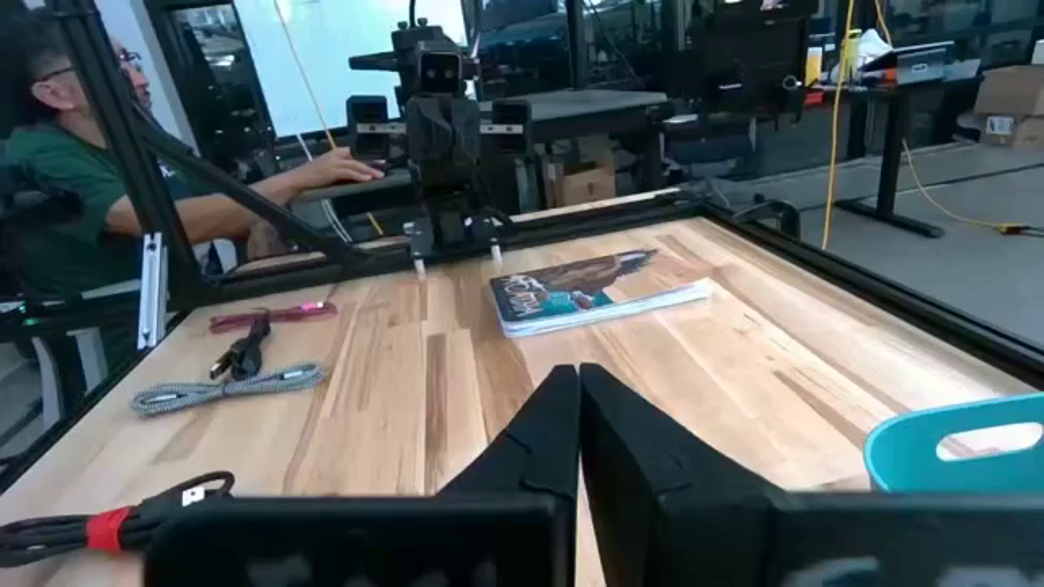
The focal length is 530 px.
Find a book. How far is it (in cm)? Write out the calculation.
Position in the image: (632, 282)
Edge pixels: (497, 309), (705, 267)
Span in the image = √((705 − 497)² + (309 − 267)²) = 212 px
Actual span ≈ 24.0 cm
Depth = focal length × actual span / span in the image = 530 × 24.0 / 212 = 60.0 cm
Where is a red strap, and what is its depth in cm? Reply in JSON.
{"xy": [103, 524], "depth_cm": 30.5}
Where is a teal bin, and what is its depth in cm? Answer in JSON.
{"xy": [907, 467], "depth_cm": 24.1}
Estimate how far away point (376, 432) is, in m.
0.40
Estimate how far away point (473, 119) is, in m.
0.52
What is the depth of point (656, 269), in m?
0.60
